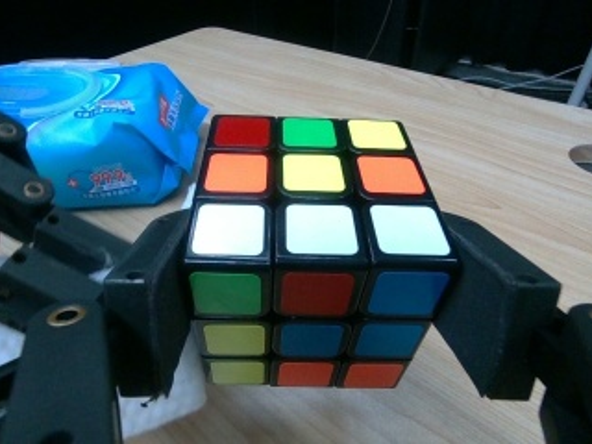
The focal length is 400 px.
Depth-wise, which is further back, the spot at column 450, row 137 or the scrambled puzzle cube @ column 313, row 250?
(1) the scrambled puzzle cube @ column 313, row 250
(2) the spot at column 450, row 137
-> (2) the spot at column 450, row 137
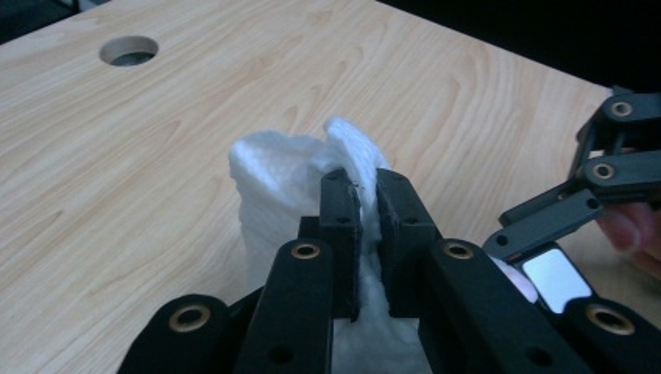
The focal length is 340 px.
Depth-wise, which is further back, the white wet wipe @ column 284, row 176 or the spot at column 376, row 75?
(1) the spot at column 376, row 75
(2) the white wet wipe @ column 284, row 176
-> (1) the spot at column 376, row 75
